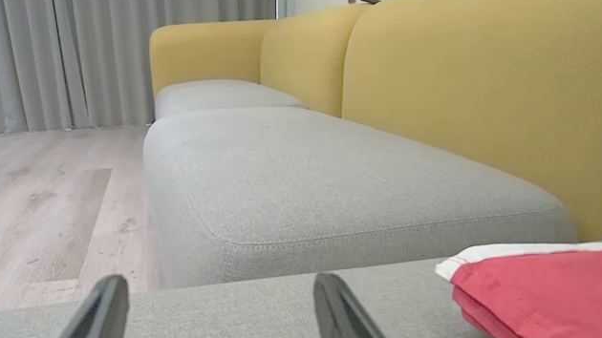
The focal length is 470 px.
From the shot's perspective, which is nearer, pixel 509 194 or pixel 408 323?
pixel 408 323

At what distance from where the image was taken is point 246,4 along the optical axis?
141.50 inches

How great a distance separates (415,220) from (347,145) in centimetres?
31.4

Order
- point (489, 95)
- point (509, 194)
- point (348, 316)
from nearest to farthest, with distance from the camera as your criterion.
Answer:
point (348, 316) < point (509, 194) < point (489, 95)

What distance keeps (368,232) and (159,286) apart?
2.259ft

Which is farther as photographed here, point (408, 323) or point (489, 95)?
point (489, 95)

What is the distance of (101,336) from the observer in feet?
0.24

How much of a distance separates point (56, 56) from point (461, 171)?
3.22 meters

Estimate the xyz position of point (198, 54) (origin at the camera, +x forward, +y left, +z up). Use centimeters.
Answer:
(277.1, 59.3, 65.1)

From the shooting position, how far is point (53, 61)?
10.574ft

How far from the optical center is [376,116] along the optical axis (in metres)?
1.46

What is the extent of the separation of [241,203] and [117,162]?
1.86m

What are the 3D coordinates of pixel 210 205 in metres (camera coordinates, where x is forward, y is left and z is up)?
(0.673, 0.130, -0.052)

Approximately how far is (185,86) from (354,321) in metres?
2.48

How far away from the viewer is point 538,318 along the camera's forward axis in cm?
25.6

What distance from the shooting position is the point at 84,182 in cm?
195.7

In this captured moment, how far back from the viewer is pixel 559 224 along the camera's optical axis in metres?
0.73

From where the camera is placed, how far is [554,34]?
2.822 ft

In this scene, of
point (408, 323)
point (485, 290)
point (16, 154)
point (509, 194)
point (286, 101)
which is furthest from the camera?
point (16, 154)

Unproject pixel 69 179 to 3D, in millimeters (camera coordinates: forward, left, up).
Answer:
(2016, 1047, -32)

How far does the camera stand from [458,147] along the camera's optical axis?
3.548 ft

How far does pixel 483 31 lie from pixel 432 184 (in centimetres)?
44.1

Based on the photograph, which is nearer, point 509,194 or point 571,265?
point 571,265
